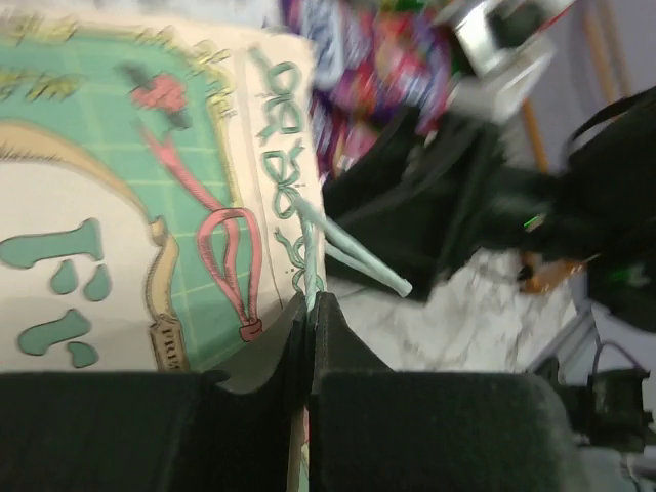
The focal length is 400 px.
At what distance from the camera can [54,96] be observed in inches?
4.22

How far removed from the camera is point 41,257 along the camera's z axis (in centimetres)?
10.1

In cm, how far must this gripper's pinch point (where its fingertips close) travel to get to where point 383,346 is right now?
24.1

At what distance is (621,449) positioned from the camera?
446 millimetres

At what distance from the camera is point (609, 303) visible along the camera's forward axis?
0.26m

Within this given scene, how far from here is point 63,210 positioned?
105 mm

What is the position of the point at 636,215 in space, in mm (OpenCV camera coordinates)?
(166, -19, 216)

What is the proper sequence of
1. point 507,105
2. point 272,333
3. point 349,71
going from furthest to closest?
point 349,71 → point 507,105 → point 272,333

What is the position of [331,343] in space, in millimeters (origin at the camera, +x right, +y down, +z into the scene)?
(0, 21, 93)

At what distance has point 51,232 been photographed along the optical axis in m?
0.10

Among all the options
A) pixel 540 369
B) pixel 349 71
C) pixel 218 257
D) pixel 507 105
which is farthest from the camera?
pixel 540 369

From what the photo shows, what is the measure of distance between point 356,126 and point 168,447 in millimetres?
347

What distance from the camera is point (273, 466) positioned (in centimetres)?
6.3

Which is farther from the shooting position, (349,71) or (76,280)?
(349,71)

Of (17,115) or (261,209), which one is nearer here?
(17,115)

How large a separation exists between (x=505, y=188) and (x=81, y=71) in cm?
20.5

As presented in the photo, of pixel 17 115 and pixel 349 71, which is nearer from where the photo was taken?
pixel 17 115

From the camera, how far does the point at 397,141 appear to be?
0.26 m

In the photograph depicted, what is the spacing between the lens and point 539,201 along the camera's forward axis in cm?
23.3

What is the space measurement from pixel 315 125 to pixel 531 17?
0.561ft

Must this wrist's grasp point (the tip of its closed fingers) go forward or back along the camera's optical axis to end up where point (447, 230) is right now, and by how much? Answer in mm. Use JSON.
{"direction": "forward", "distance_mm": 55}

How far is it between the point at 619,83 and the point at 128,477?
74.9 cm

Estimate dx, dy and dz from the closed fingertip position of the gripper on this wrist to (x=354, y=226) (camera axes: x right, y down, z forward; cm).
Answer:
(1.9, -3.2, 5.8)

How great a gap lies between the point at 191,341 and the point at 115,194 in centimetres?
4.7

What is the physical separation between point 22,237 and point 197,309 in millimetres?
48

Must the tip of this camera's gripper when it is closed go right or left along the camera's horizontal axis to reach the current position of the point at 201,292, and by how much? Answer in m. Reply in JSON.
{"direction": "left", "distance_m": 0.032}

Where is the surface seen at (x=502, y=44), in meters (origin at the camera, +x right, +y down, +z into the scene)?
(0.089, -0.108, 0.207)
